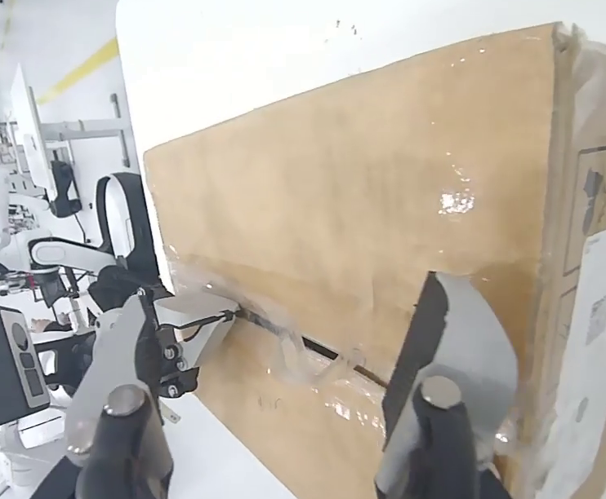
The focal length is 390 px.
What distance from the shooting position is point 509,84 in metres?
0.095

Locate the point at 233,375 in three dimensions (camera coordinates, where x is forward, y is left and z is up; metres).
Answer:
(0.280, 0.054, -0.094)

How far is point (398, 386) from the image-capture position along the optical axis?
93 mm

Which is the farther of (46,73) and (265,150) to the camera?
(46,73)

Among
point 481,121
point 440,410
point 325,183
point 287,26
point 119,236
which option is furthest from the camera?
point 119,236

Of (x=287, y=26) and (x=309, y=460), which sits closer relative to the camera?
(x=309, y=460)

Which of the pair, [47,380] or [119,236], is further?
[119,236]

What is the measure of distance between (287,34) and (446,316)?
37.8cm

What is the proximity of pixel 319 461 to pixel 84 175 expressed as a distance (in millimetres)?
4078

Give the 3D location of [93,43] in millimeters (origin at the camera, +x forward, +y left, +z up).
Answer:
(2732, 1446, 1410)

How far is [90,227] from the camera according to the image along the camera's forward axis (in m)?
3.779

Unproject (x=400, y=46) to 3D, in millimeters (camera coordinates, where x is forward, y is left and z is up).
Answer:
(304, -69, 147)

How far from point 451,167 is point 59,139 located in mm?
2479

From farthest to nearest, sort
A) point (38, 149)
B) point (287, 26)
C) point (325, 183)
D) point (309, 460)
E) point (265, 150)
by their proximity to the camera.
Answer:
point (38, 149), point (287, 26), point (309, 460), point (265, 150), point (325, 183)

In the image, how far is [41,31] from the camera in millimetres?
3749

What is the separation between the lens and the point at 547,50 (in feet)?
0.290

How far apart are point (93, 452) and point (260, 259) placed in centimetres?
15.1

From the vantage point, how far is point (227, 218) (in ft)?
0.770

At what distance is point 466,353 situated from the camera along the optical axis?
8.8 centimetres

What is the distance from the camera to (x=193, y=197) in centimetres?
26.4

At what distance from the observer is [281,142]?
0.166m

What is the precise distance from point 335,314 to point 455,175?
3.53 inches
